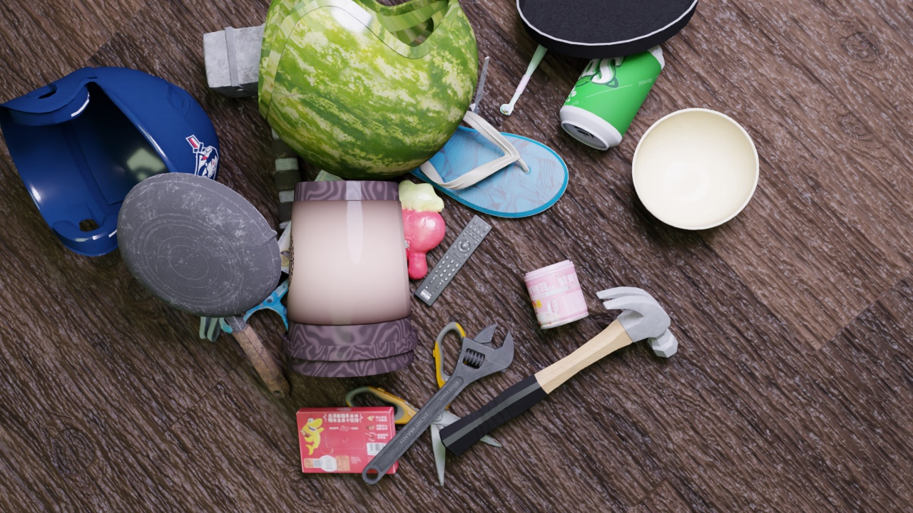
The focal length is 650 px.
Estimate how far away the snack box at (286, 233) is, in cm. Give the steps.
Edge pixels: (335, 175), (281, 270)
Physical size across the view ≈ 15.0 cm
Size in pixels = √((335 - 281)² + (270 - 175)²) = 109 px
Distance = focal length · physical size / size in pixels = 650 · 15.0 / 109 = 89.4 cm
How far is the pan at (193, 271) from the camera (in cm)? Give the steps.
Edge pixels: (117, 237), (289, 387)
Physical size across the view ≈ 28.8 cm
Size in pixels = √((289 - 117)² + (387 - 237)²) = 228 px
Distance = focal length · physical size / size in pixels = 650 · 28.8 / 228 = 82.1 cm
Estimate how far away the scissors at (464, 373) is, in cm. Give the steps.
Edge pixels: (508, 331), (364, 481)
Physical size across the view ≈ 28.4 cm
Size in pixels = √((508 - 364)² + (481 - 331)²) = 208 px
Distance = focal length · physical size / size in pixels = 650 · 28.4 / 208 = 88.8 cm
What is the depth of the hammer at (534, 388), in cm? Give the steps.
Edge pixels: (442, 428), (669, 322)
Physical size across the view ≈ 32.1 cm
Size in pixels = √((669 - 442)² + (428 - 322)²) = 251 px
Distance = focal length · physical size / size in pixels = 650 · 32.1 / 251 = 83.1 cm
